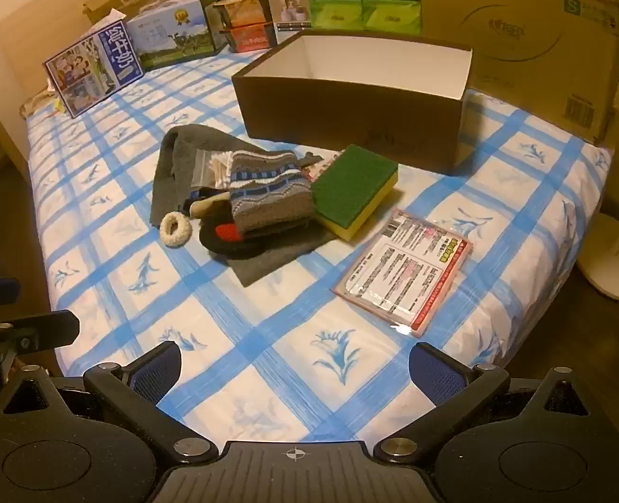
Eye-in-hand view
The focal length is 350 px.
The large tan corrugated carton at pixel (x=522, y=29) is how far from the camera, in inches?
17 in

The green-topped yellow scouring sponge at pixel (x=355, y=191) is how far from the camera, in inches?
16 in

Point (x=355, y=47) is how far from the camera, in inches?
24 in

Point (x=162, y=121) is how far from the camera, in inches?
27 in

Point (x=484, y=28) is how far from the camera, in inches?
19 in

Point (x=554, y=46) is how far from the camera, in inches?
16 in

